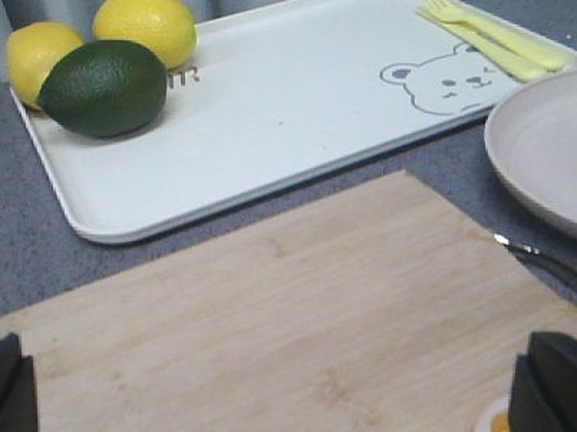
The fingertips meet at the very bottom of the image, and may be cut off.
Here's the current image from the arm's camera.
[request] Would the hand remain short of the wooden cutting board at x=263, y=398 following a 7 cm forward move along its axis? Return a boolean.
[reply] true
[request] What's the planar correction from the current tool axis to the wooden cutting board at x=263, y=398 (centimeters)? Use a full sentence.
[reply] It's 0.1 cm left and 9.7 cm down in the gripper's frame.
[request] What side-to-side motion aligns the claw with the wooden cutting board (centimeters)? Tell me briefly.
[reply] 0.1 cm left, approximately.
